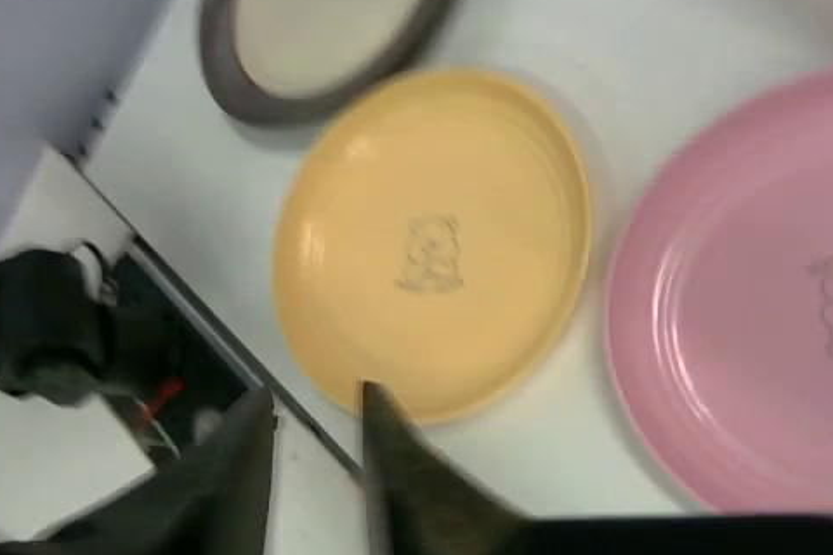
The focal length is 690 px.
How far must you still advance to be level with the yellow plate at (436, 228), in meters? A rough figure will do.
The yellow plate at (436, 228) is 0.21 m ahead.
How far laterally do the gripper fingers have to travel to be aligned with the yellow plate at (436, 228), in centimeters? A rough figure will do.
Roughly 6 cm right for the yellow plate at (436, 228).
